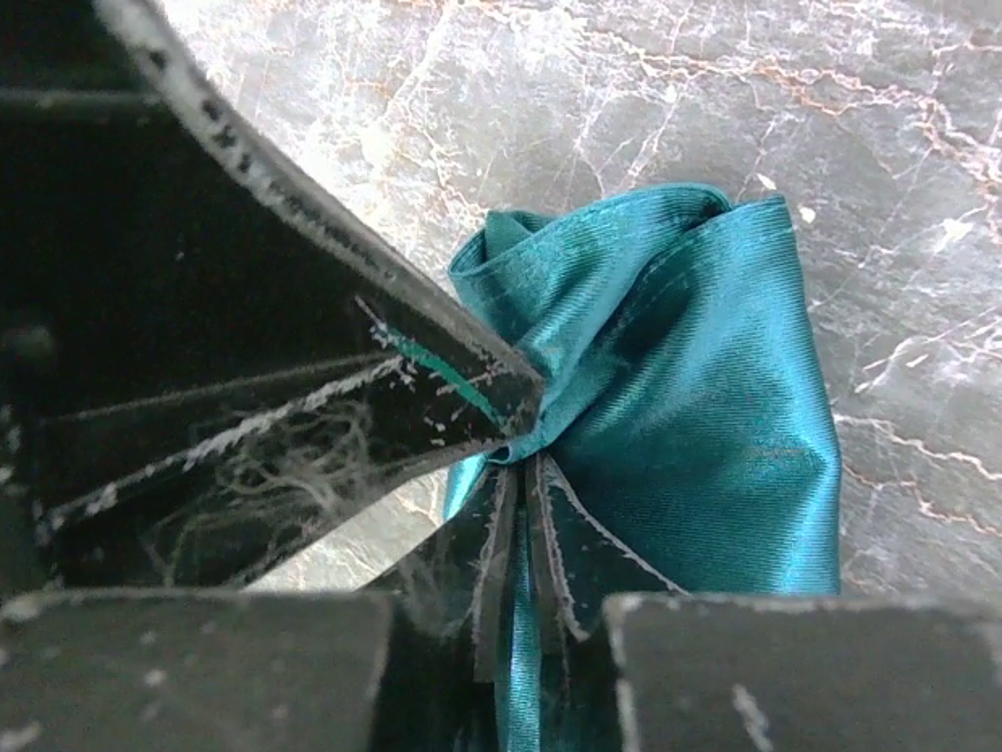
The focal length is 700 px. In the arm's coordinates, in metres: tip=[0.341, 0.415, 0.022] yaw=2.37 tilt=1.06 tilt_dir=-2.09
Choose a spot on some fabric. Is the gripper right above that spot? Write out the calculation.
Fabric: at (640, 291)
Where the gripper would land: (522, 469)
Error right in the picture ≈ 0.026 m
Error up in the picture ≈ 0.036 m
Picture right, in the arm's axes = (cos(yaw), sin(yaw)) = (cos(2.37), sin(2.37)) = (-0.717, 0.697)
Picture up, in the arm's axes = (-sin(yaw), cos(yaw)) = (-0.697, -0.717)
Move = error right × picture right + error up × picture up = 0.026 × (-0.717, 0.697) + 0.036 × (-0.697, -0.717) = (-0.044, -0.008) m
Target = tip + move = (0.341, 0.415) + (-0.044, -0.008) = (0.297, 0.407) m
Distance to move = √((-0.044)² + (-0.008)²) = 0.045 m
Lined up (within 0.02 m)? 0.045 ≥ 0.02, so no
